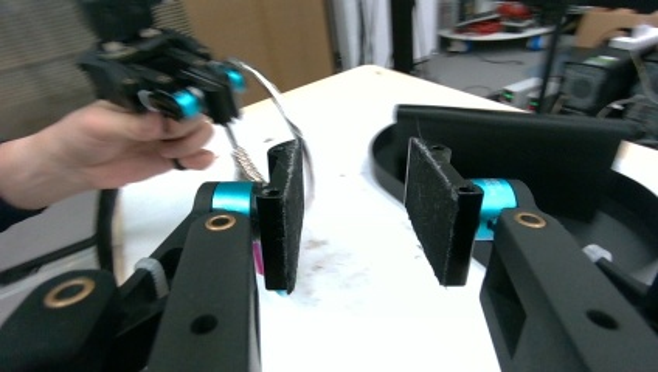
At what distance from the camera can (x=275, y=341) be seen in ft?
0.837

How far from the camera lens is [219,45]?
5.416 ft

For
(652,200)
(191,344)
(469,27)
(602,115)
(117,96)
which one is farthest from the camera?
(469,27)

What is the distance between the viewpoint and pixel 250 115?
2.060 ft

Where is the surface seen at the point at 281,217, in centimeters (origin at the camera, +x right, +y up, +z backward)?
(-1.1, -0.8, -8.0)

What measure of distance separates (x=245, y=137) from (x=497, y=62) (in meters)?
2.374

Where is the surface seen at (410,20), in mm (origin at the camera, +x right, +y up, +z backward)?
(321, 649, -1324)

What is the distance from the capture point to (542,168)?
0.293m

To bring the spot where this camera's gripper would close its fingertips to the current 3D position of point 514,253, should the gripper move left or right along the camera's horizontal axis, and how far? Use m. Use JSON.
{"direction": "right", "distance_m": 0.027}

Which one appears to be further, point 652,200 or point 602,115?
point 602,115

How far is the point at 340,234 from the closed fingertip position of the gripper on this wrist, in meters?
0.230

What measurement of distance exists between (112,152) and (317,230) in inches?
7.64

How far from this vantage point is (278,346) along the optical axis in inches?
9.91

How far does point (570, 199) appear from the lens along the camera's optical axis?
29.6 centimetres

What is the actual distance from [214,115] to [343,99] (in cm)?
43.9

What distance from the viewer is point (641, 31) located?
1.321 meters

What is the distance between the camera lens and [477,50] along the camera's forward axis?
264.4cm

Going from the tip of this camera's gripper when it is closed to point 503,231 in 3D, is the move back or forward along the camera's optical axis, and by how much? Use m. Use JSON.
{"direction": "back", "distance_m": 0.043}

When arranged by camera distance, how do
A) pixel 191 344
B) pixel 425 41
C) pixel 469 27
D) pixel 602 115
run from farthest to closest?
pixel 469 27 → pixel 425 41 → pixel 602 115 → pixel 191 344

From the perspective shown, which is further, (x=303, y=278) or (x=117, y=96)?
(x=303, y=278)

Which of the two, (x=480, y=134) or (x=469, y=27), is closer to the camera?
(x=480, y=134)

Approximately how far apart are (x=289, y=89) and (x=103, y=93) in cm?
177.4

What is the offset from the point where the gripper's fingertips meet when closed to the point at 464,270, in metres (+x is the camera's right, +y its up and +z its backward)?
(0.026, -0.015, 0.026)

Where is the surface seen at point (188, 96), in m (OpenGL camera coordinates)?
(-0.083, 0.052, -0.199)

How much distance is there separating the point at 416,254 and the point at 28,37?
223.4 cm

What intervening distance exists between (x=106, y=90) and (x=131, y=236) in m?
0.217

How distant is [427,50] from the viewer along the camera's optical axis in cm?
233.9
